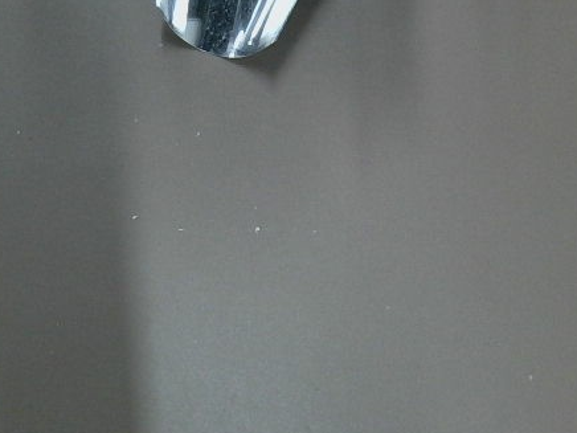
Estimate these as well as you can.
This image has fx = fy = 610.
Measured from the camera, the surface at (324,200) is 14.1 in away.
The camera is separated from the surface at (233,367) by 14.3 in.
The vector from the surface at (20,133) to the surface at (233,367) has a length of 7.2 in.
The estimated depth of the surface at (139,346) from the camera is 14.0 in.
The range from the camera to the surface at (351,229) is 14.2 in.
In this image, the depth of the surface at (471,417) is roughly 14.9 in.
